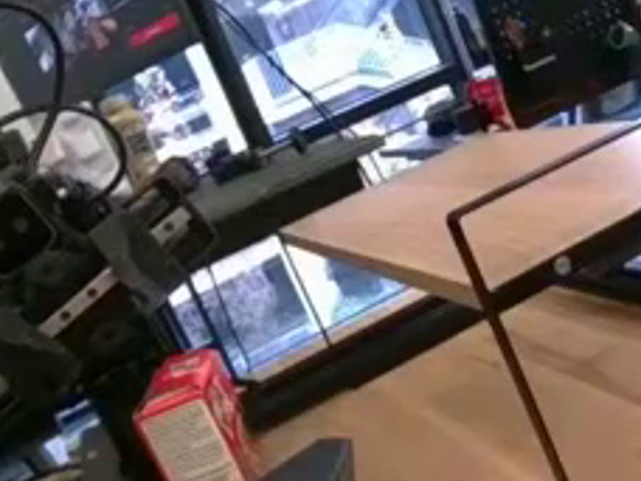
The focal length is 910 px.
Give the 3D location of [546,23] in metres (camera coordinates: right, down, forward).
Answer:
(0.588, -0.559, 2.346)

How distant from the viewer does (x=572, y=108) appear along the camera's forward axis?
2387mm

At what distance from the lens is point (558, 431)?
54.0 centimetres

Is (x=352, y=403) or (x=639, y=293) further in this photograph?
(x=352, y=403)

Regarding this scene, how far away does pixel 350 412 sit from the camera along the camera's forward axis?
2.389ft

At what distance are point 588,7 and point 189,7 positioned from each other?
1484 millimetres

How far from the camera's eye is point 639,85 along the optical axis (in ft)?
8.532

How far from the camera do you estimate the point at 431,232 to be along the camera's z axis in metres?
0.507

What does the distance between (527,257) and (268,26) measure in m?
3.321

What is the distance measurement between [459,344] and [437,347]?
2.4 cm

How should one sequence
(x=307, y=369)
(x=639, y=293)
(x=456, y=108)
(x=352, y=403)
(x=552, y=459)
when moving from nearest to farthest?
(x=552, y=459) < (x=639, y=293) < (x=352, y=403) < (x=307, y=369) < (x=456, y=108)

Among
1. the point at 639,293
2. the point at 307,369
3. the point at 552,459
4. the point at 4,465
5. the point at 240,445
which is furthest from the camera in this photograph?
the point at 4,465

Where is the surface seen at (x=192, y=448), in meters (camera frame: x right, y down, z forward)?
(-0.068, 0.114, 0.508)

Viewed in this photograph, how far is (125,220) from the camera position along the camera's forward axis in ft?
1.855

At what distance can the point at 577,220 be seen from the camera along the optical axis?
398 millimetres

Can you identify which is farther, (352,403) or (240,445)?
(352,403)

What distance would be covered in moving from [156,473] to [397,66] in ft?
10.124

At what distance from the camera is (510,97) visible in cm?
236.8

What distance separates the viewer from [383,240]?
53.7 centimetres

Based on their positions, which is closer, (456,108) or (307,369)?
(307,369)

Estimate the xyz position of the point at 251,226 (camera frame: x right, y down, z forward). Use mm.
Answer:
(-80, -16, 1166)

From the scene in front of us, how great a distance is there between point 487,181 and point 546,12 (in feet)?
6.301

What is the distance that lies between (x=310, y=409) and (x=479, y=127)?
1.950 meters
